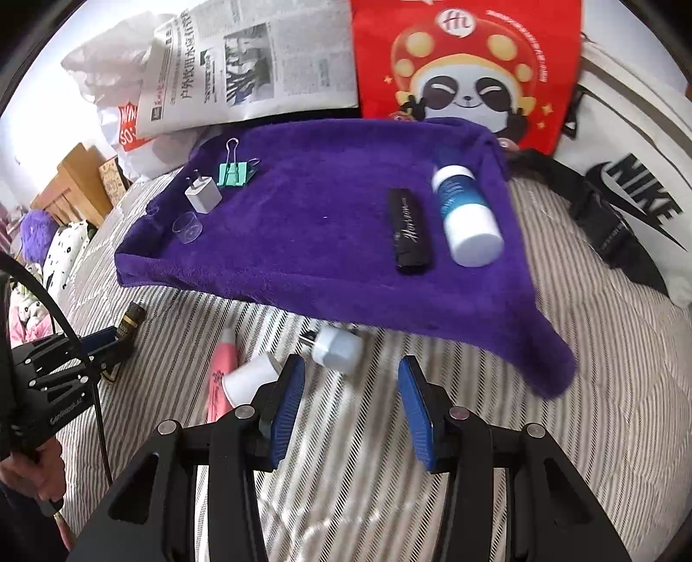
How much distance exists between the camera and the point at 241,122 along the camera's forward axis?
0.857ft

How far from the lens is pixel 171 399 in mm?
147

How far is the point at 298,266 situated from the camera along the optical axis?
18.5 cm

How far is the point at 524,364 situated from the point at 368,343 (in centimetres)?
9.6

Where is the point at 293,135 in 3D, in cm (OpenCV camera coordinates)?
(-6.6, -17.7, 25.6)

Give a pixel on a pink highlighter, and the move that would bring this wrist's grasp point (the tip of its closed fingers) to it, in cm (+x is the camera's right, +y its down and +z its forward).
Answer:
(216,380), offset (-8.4, 1.7, 1.2)

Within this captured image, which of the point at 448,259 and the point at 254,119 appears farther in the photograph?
the point at 254,119

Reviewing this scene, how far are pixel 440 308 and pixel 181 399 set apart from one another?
0.578ft

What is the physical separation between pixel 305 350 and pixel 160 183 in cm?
37.3

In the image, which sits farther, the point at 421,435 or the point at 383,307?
the point at 383,307

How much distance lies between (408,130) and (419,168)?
45mm

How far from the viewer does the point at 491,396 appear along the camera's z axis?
130 millimetres

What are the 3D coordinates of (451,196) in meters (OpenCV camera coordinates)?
(0.069, -0.066, 0.166)

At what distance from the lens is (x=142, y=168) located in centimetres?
29.4

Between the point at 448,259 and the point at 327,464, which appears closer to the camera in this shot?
the point at 327,464

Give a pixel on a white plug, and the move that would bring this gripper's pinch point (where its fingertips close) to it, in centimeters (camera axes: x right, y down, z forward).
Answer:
(337, 348), offset (-0.8, -0.8, 0.6)

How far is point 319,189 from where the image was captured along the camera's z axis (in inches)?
8.96

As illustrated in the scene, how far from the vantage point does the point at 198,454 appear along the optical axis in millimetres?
61

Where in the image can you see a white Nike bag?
(626, 182)

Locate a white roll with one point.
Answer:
[251, 381]

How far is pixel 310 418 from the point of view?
13.7cm
